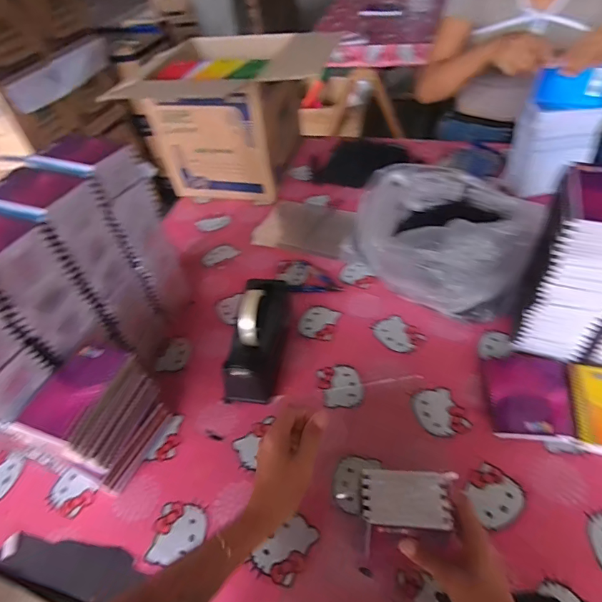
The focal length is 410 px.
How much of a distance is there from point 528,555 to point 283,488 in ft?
1.051

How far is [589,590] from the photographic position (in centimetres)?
47.5

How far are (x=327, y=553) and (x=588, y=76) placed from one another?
1.013 metres

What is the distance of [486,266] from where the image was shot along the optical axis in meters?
0.669

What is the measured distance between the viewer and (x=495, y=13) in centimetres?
102.5

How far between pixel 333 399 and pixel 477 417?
0.220m

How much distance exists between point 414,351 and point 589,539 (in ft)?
1.112

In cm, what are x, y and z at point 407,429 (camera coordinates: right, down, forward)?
(16.6, 19.9, 63.5)

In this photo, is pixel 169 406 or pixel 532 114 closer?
pixel 169 406

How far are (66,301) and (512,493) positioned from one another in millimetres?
660

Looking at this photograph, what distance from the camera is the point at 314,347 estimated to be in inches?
29.62

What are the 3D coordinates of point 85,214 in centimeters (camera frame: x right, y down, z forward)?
(-30.2, -12.2, 57.5)

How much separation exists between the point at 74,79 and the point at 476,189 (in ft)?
6.466

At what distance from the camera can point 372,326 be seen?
0.772m

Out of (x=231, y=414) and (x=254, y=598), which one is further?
(x=231, y=414)

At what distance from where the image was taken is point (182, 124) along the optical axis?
104.1 cm

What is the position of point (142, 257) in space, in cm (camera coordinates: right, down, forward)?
(-27.3, -7.6, 70.6)

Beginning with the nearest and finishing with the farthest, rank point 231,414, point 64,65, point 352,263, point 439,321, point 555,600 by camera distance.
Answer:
point 555,600 → point 231,414 → point 439,321 → point 352,263 → point 64,65

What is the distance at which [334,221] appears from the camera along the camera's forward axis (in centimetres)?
103.7

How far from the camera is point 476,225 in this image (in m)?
0.639

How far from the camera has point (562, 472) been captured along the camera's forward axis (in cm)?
56.1

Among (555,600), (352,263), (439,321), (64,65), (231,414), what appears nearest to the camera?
(555,600)

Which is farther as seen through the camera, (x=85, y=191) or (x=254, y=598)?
(x=85, y=191)
